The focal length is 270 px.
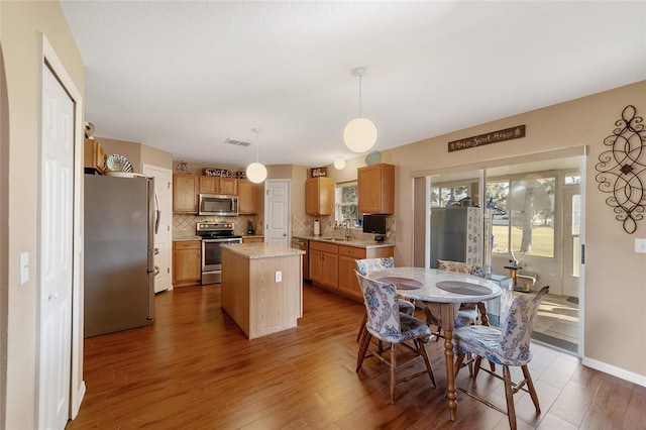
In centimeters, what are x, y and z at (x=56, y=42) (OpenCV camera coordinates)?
(-143, -92, 142)

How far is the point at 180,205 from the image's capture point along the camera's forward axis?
5320mm

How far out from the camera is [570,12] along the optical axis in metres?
1.50

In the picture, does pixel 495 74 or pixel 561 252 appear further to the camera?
pixel 561 252

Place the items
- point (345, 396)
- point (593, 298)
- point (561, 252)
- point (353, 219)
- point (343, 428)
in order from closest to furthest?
point (343, 428), point (345, 396), point (593, 298), point (561, 252), point (353, 219)

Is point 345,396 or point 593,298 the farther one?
point 593,298

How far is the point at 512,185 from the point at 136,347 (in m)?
5.29

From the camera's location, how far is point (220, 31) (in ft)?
5.54

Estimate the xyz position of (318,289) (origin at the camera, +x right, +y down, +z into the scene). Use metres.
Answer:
(-0.09, 1.42, 5.08)

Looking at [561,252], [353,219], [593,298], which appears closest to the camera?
[593,298]

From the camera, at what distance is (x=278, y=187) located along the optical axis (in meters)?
5.98

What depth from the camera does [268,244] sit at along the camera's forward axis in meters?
3.84

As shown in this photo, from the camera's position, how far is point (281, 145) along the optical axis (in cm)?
439

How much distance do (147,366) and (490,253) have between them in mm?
3886

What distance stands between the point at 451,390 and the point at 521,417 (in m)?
0.48

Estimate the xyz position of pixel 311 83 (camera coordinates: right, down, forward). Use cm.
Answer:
(-10, -116, 233)

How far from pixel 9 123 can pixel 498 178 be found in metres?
4.95

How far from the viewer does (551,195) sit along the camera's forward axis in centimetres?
375

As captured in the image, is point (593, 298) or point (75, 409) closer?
point (75, 409)

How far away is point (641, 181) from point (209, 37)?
3.57m

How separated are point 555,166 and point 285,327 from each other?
12.8 feet

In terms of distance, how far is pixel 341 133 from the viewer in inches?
147

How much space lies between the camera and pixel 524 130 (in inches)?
115
